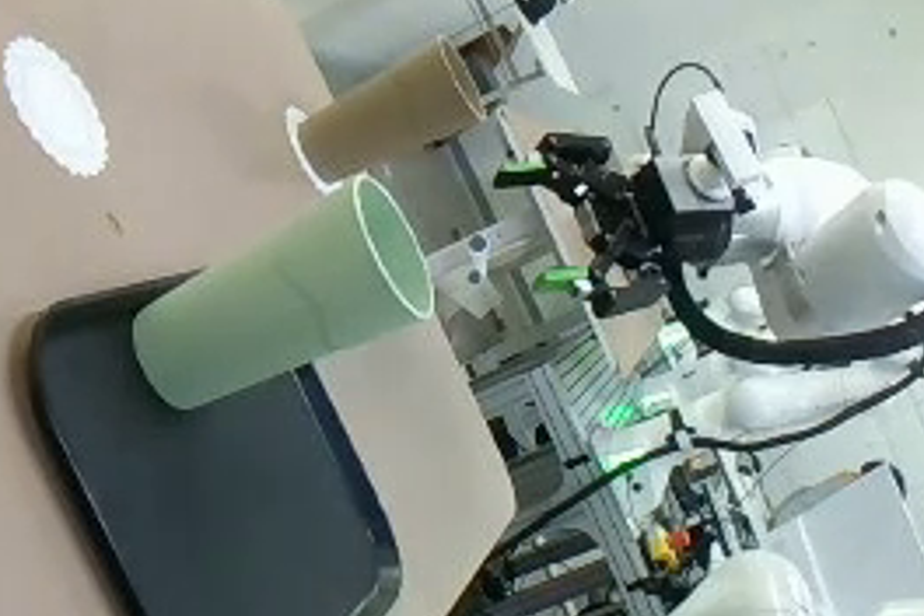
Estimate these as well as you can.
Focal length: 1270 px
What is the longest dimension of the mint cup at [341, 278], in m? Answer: about 0.170 m
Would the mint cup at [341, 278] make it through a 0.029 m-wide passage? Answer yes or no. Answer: no
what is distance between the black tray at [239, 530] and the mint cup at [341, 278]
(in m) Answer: about 0.175 m
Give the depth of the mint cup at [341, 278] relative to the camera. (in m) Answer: about 0.646 m
